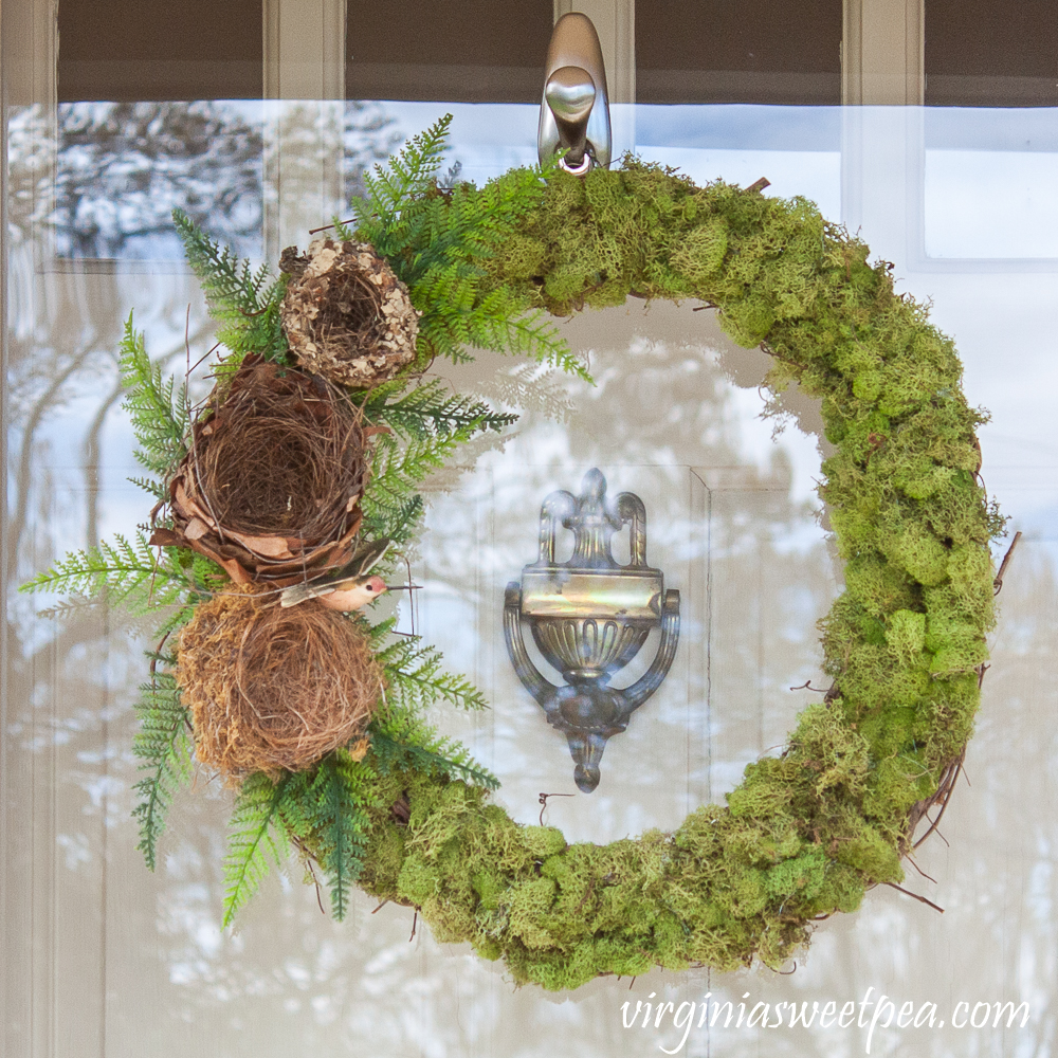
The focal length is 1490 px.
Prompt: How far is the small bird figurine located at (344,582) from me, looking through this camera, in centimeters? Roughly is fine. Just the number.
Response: 88

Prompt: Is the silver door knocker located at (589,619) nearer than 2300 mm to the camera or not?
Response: Yes.

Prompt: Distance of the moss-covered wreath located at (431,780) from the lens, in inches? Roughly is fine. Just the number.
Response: 37

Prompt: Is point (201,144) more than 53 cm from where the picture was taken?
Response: Yes.

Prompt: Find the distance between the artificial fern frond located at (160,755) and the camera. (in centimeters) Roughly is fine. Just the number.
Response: 91

